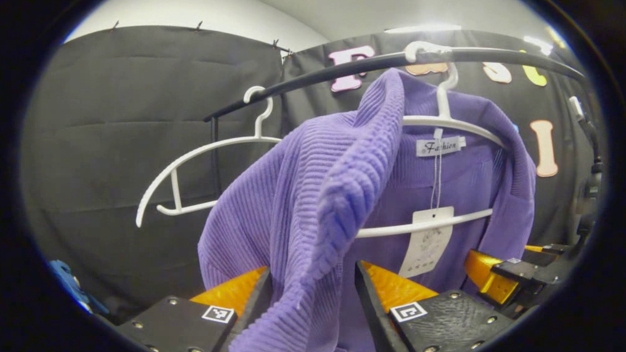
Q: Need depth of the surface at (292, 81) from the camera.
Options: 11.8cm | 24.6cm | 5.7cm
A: 24.6cm
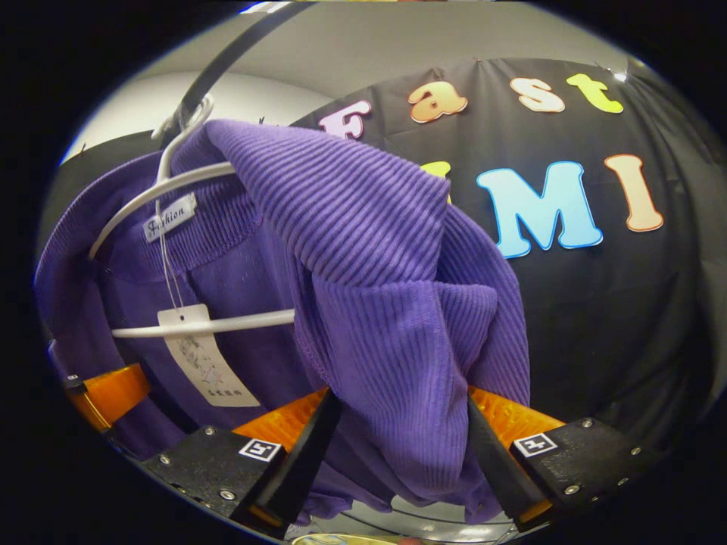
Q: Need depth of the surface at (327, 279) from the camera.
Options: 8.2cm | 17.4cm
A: 8.2cm
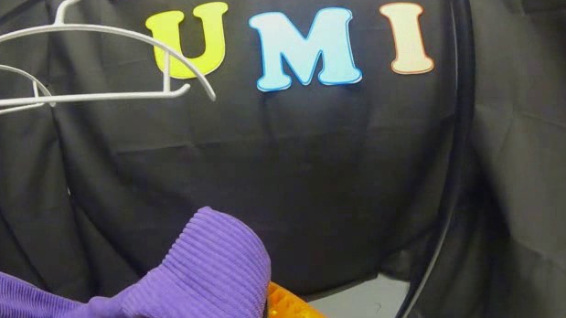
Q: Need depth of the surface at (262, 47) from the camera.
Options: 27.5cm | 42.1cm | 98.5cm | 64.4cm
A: 98.5cm
